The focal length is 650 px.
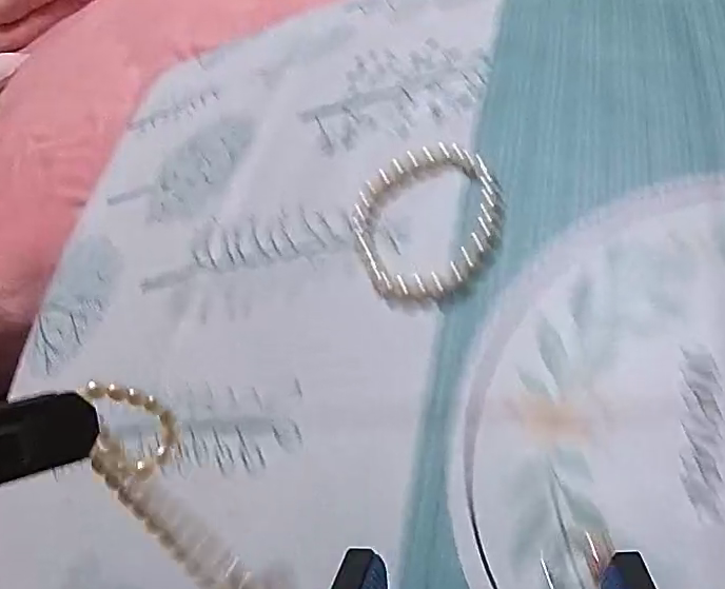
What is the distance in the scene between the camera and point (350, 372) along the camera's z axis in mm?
242

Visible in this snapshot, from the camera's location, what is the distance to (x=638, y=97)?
0.256m

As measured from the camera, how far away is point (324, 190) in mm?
310

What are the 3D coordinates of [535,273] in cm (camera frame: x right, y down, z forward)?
(6.2, -0.8, 22.7)

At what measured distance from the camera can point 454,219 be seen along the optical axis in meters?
0.260

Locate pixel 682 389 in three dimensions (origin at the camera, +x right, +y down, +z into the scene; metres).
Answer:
(0.097, 0.027, 0.179)

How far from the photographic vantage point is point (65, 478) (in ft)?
0.968

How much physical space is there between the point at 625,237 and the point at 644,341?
0.044 metres

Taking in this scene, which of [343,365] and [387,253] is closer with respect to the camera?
[343,365]

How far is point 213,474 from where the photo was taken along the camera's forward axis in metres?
0.248

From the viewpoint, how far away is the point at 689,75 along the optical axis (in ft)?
0.822

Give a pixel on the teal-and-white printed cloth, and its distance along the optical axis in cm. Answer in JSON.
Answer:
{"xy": [633, 113], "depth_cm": 25.1}

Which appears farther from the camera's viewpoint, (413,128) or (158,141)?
(158,141)

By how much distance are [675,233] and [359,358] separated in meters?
0.125

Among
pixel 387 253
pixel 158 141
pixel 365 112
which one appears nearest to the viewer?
pixel 387 253

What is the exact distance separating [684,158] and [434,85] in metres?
0.138

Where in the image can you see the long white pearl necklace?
[190, 544]

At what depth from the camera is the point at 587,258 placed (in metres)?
0.221

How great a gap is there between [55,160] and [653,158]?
90.0cm
